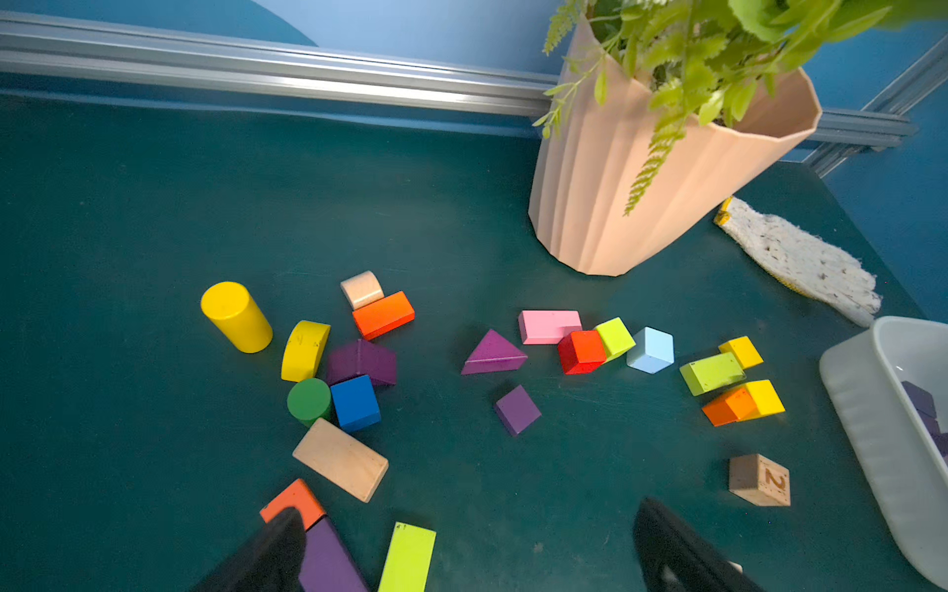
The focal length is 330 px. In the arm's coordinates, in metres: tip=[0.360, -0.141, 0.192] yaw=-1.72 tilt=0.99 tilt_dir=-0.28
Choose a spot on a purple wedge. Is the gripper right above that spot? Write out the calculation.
Purple wedge: pixel (493, 353)
Where the gripper would land: (419, 515)
Error right in the picture ≈ 0.052 m
Error up in the picture ≈ 0.112 m
Picture right, in the arm's axes = (cos(yaw), sin(yaw)) = (cos(-1.72), sin(-1.72)) = (-0.149, -0.989)
Picture up, in the arm's axes = (-sin(yaw), cos(yaw)) = (0.989, -0.149)
Move = error right × picture right + error up × picture up = 0.052 × (-0.149, -0.989) + 0.112 × (0.989, -0.149) = (0.103, -0.068) m
Target = tip + move = (0.360, -0.141) + (0.103, -0.068) = (0.463, -0.209) m
Length of the move = √(0.103² + (-0.068)²) = 0.123 m
Lined up (within 0.02 m)? 0.123 ≥ 0.02, so no
